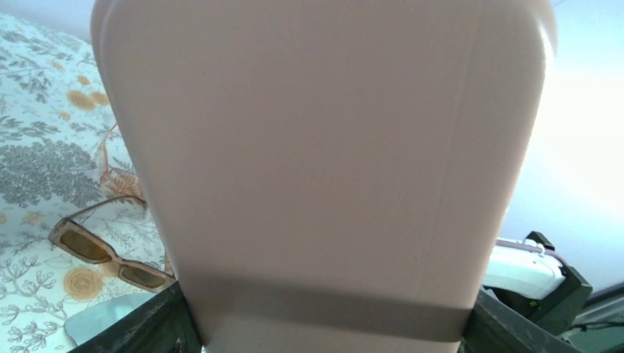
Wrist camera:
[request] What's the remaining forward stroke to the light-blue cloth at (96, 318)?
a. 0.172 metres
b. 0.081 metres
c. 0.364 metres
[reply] a
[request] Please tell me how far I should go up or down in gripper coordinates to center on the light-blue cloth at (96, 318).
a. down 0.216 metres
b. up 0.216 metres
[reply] a
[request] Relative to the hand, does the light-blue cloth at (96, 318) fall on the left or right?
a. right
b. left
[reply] b
